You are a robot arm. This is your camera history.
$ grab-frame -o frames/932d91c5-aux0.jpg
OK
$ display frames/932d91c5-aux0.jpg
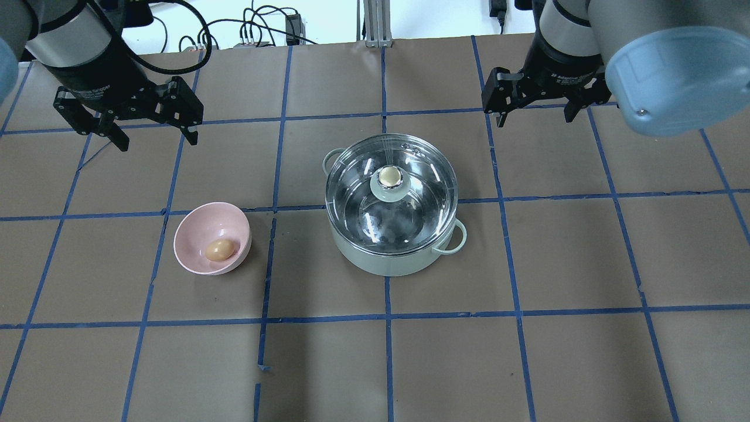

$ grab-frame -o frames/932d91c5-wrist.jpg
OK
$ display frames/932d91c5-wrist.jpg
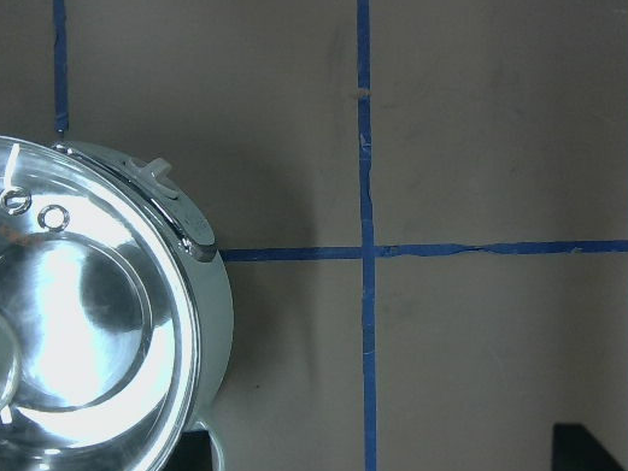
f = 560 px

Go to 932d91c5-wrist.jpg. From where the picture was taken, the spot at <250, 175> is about 45.4 centimetres away.
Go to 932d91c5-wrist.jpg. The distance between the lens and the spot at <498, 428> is 46.4 centimetres.
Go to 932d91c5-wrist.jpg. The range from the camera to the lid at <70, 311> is 42.0 centimetres.
